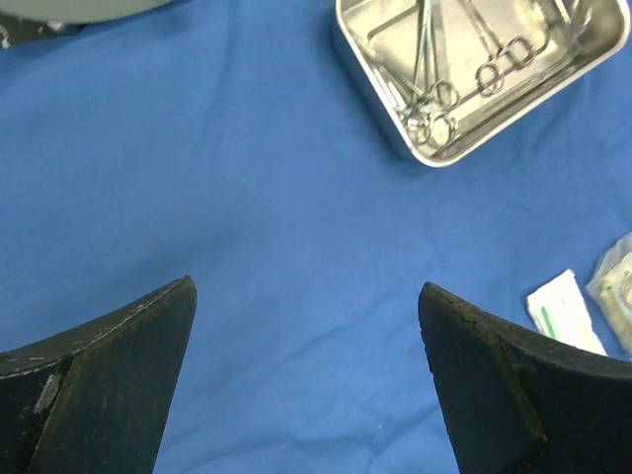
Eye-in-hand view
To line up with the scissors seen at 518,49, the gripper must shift right.
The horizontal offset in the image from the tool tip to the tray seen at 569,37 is 24.8 cm right.
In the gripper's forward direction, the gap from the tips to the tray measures 30.4 cm.
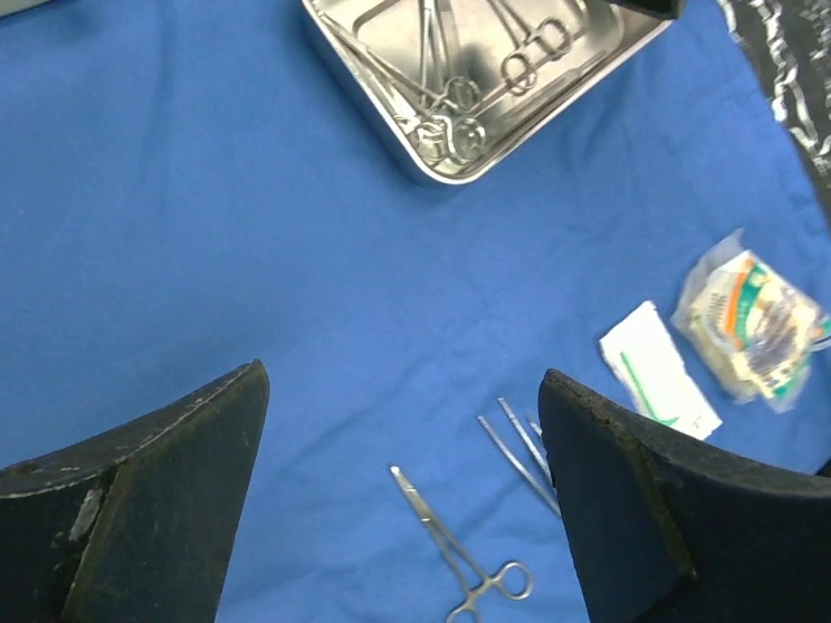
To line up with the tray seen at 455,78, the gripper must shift right.
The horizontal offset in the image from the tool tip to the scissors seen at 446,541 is 2.9 cm right.
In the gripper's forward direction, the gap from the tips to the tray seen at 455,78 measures 26.6 cm.
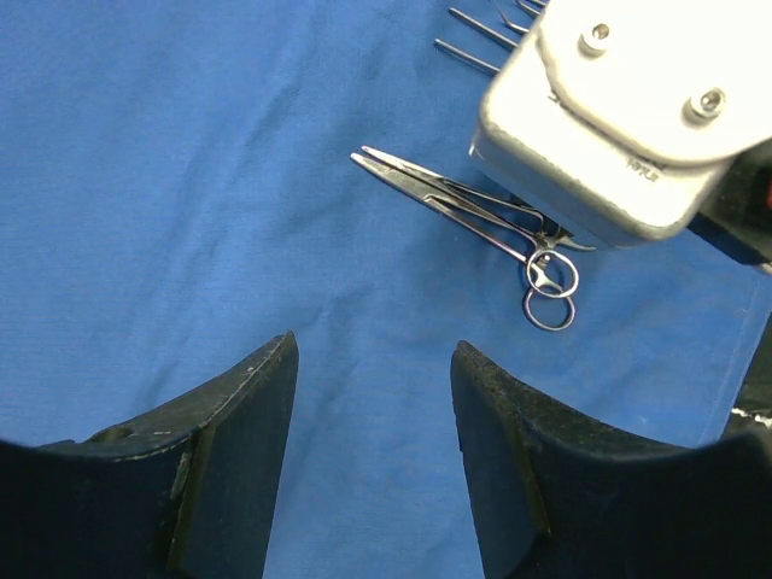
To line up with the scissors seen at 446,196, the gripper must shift right.
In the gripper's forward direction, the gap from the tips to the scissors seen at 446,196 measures 10.8 cm.
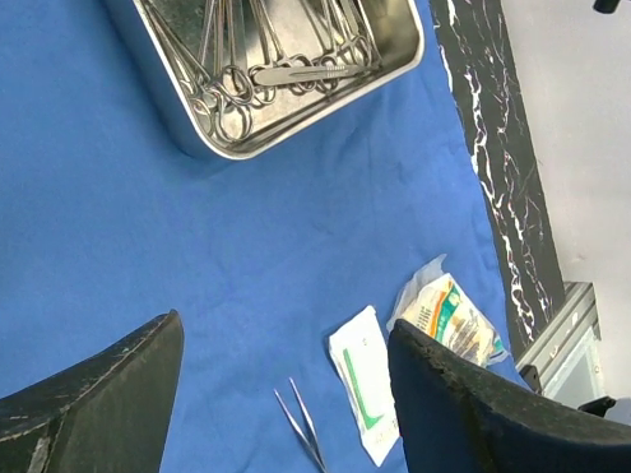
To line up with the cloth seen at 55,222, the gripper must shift left.
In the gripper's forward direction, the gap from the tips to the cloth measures 10.9 cm.
